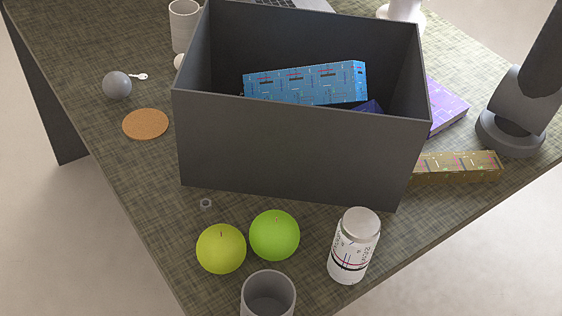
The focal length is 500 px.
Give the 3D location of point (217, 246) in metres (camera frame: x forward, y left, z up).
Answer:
(0.725, 0.092, -0.128)

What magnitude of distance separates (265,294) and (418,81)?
0.42 meters

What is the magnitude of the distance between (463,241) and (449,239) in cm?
4.4

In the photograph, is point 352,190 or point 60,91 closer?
point 352,190

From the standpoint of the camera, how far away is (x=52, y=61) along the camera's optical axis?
1081 millimetres

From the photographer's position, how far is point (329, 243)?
0.82 metres

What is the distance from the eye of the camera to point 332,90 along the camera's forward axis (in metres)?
0.80

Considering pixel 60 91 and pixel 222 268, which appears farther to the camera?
pixel 60 91

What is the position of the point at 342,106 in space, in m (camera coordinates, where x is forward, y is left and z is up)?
(1.045, -0.129, 0.108)

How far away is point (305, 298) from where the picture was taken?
755 millimetres

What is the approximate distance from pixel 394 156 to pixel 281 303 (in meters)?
0.28

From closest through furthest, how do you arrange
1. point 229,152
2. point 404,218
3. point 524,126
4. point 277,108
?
1. point 277,108
2. point 229,152
3. point 404,218
4. point 524,126

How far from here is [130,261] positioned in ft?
4.76

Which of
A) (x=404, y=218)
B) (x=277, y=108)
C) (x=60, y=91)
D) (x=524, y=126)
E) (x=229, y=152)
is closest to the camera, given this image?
(x=277, y=108)

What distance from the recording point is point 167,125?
3.193 ft

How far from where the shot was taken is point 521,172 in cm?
96.8

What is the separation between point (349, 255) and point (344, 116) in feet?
0.66

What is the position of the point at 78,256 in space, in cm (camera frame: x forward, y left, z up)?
(144.9, 58.9, -28.7)

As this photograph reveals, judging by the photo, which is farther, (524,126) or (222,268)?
(524,126)

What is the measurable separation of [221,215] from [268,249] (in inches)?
5.25

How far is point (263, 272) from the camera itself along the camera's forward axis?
0.69 metres

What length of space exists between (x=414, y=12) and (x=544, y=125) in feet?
1.47

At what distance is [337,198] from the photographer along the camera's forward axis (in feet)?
2.83
